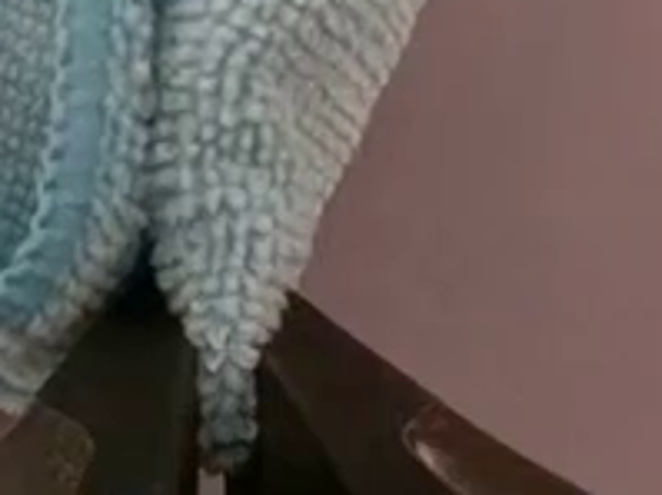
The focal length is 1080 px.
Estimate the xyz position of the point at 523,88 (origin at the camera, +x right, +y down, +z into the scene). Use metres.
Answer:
(0.022, -0.019, 0.134)

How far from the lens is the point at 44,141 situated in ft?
0.33

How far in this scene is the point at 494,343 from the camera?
0.431 ft

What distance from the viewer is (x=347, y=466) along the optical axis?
2.73 inches

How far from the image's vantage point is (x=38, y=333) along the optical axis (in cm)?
9.8

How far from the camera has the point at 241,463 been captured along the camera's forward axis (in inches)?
3.61

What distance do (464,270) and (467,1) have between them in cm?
3.2

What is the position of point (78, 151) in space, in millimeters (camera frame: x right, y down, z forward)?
(-23, -9, 96)

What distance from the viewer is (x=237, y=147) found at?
0.10m

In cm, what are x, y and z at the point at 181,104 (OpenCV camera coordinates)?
(-1.3, -1.3, 9.5)

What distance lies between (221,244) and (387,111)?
0.04m

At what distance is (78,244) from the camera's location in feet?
0.31

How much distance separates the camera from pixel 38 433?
7.0 centimetres

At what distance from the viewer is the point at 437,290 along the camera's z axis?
0.423ft

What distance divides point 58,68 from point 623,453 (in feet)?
0.27

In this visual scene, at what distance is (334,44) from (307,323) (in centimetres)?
2.7

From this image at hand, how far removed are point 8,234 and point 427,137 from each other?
51 millimetres

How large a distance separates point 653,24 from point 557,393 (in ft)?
0.15
